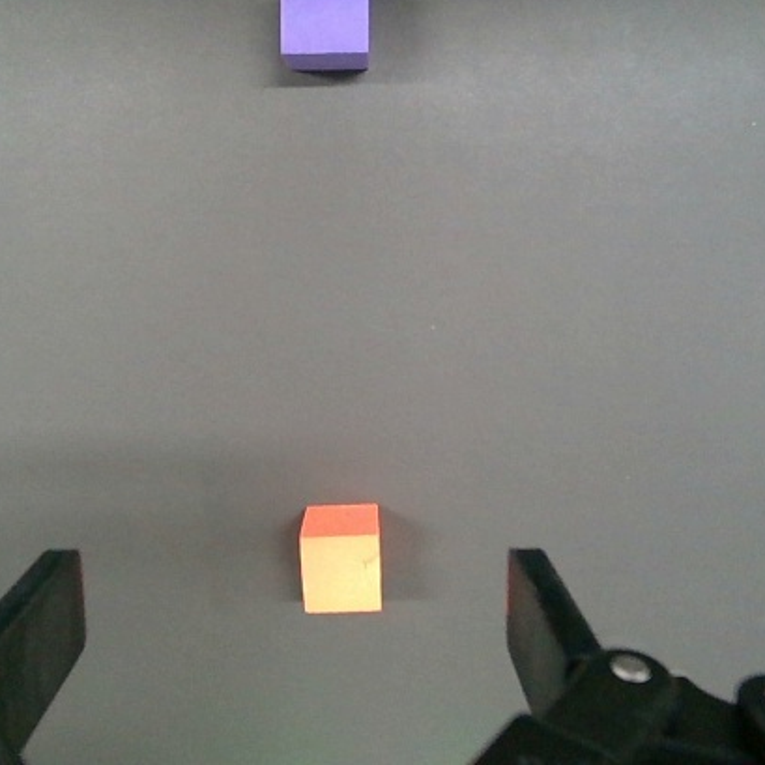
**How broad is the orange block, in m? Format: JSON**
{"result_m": 0.061}

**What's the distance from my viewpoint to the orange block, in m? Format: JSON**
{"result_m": 0.565}

